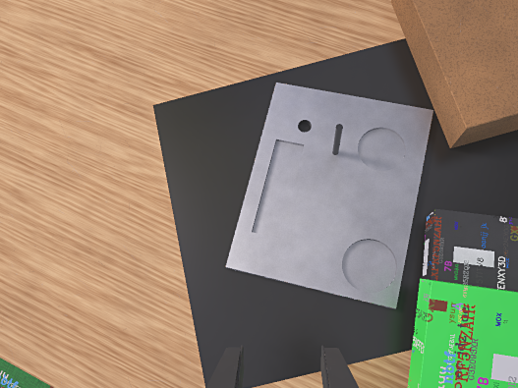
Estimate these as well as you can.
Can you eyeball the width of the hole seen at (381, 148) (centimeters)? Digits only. 4.9
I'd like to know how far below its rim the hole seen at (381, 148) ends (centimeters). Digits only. 0.4
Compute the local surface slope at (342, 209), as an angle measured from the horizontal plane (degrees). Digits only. 0
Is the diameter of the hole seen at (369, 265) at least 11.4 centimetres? Nope.
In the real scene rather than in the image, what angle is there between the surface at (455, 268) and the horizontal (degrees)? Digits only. 0
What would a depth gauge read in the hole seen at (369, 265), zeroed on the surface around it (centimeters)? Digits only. 0.5
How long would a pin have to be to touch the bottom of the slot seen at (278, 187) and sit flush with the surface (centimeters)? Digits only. 0.5
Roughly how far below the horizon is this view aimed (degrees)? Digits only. 71
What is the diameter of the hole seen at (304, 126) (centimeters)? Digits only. 1.5
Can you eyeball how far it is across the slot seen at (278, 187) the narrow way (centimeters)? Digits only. 3.1
